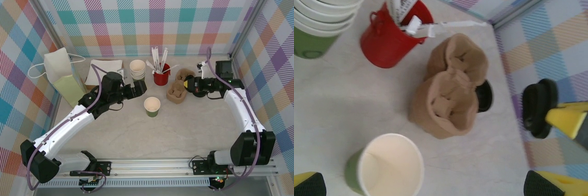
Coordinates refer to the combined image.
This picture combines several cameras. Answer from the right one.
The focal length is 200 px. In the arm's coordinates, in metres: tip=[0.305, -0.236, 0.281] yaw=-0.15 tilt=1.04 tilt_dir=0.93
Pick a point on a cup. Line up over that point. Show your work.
Cup: pixel (391, 170)
Where the gripper would land: (307, 189)
Offset right in the picture ≈ 0.110 m
Offset up in the picture ≈ 0.031 m
Picture right, in the arm's axes = (cos(yaw), sin(yaw)) = (cos(-0.15), sin(-0.15)) = (0.989, -0.149)
Picture up, in the arm's axes = (-sin(yaw), cos(yaw)) = (0.149, 0.989)
Move = offset right · picture right + offset up · picture up = 0.110 · (0.989, -0.149) + 0.031 · (0.149, 0.989) = (0.113, 0.014) m
Target = tip + move = (0.305, -0.236) + (0.113, 0.014) = (0.418, -0.222) m
Distance to move = √(0.113² + 0.014²) = 0.114 m
Lined up before the move (within 0.02 m)? 0.114 ≥ 0.02, so no
